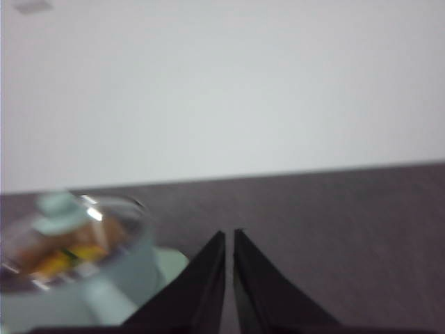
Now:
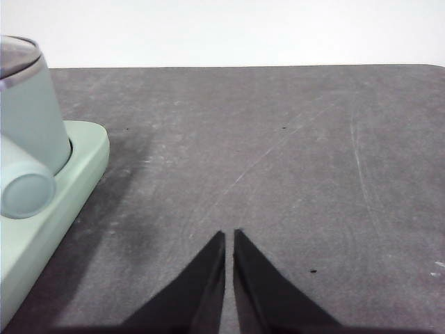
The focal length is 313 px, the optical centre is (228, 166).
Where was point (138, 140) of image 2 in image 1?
hidden
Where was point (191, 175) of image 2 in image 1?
hidden
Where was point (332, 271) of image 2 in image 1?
out of view
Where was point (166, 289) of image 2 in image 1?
on the gripper
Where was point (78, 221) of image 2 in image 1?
out of view
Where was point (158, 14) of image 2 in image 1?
[221, 134]
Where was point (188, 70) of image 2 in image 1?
[247, 177]
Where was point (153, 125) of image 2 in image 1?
hidden
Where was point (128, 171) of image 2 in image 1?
hidden
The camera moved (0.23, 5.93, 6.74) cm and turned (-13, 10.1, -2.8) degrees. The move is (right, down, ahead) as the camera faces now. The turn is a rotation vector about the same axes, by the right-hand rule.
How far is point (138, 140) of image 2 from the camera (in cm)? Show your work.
Same point in image 1: hidden, so can't triangulate
Estimated depth ≈ 42.5 cm
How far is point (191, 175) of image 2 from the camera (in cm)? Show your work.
Same point in image 1: hidden, so can't triangulate
Estimated depth ≈ 35.8 cm
